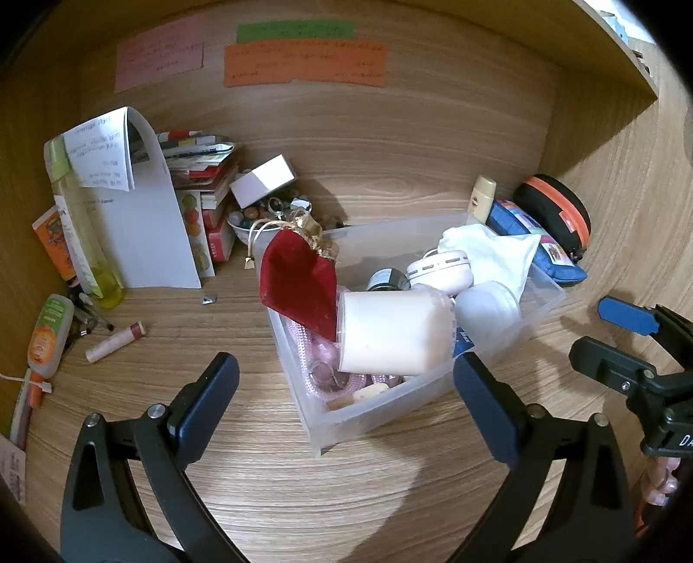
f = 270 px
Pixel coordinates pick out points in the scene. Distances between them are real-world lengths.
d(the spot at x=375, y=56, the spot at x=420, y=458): 42.7 centimetres
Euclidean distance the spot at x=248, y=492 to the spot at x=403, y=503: 10.5 centimetres
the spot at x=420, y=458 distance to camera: 15.7 centimetres
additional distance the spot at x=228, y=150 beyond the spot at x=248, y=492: 10.9 centimetres
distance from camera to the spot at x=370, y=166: 35.4 centimetres
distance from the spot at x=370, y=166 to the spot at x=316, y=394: 31.0 centimetres
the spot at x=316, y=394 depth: 16.1 centimetres
